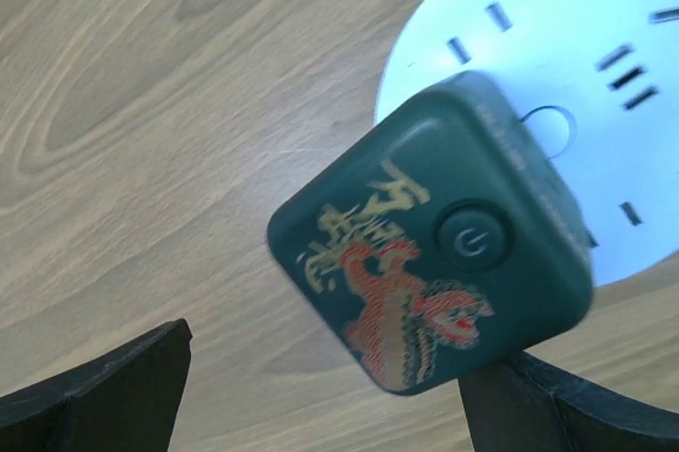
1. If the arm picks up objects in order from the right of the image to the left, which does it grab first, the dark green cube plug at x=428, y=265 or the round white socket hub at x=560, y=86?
the round white socket hub
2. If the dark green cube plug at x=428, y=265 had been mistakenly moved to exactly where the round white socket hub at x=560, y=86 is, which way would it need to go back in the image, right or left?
left
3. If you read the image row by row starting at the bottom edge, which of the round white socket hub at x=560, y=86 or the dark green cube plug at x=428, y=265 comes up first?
the dark green cube plug
